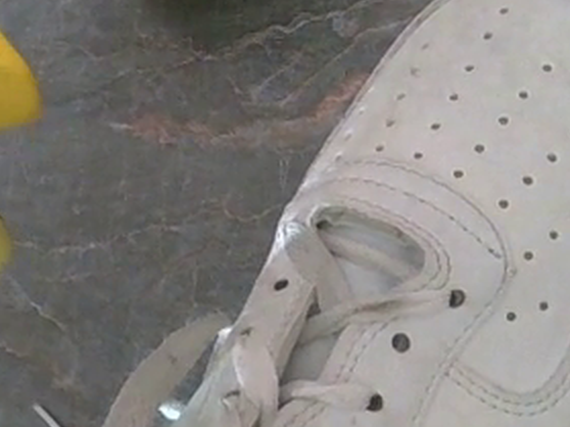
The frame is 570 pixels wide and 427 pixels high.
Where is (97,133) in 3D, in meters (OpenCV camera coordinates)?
(-0.077, -0.032, 0.323)

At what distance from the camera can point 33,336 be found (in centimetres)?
30.8

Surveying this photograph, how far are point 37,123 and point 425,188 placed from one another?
0.740ft

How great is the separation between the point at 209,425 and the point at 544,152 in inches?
3.47

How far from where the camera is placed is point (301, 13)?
28.7 cm

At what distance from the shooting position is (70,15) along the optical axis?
0.353 m

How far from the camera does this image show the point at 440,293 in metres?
0.159

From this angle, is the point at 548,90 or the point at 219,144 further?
the point at 219,144

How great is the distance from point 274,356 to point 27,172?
215 millimetres

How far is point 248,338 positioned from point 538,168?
0.224 feet

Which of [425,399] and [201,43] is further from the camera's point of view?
[201,43]

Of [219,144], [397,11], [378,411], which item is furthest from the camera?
[219,144]

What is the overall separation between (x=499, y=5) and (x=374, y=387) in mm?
91

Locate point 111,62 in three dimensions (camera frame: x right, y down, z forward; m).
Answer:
(-0.072, -0.062, 0.330)

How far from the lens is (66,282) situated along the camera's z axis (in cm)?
30.7

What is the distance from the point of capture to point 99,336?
291mm

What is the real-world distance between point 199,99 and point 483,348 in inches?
6.69

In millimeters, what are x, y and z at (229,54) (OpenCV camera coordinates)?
(-21, -58, 298)

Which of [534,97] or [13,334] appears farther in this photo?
[13,334]

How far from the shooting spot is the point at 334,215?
0.562ft

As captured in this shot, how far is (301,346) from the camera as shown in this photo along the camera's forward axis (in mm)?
163

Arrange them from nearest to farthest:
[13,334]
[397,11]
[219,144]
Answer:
[397,11] < [219,144] < [13,334]

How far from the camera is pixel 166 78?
1.022 feet
